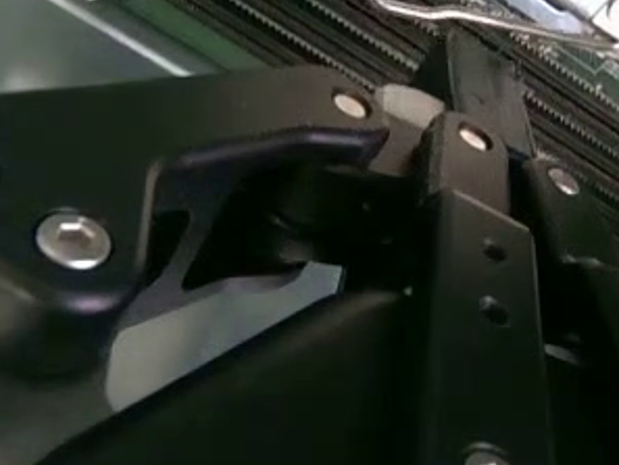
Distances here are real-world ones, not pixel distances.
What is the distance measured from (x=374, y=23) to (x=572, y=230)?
8.2cm

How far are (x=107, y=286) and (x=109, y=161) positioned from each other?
0.66 inches

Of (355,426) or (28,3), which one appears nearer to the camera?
(355,426)

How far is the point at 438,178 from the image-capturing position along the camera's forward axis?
10.7 centimetres

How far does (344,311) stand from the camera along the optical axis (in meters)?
0.089

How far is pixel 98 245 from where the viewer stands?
77mm

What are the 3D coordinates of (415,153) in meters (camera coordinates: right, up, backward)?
(0.016, 0.012, -0.121)

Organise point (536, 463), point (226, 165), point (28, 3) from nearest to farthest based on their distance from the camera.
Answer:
point (536, 463) < point (226, 165) < point (28, 3)

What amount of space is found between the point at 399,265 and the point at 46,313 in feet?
0.150

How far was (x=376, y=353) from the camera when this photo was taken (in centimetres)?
8.4

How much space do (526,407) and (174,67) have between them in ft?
0.438

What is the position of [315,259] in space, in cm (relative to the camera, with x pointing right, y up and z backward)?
(0.1, -0.4, -11.7)

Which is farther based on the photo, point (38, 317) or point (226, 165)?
point (226, 165)

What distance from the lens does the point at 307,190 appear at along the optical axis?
4.36 inches

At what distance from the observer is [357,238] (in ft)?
0.383

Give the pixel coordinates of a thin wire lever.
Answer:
(434, 13)

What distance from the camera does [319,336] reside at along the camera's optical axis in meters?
0.084

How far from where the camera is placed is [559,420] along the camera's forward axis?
3.36 inches
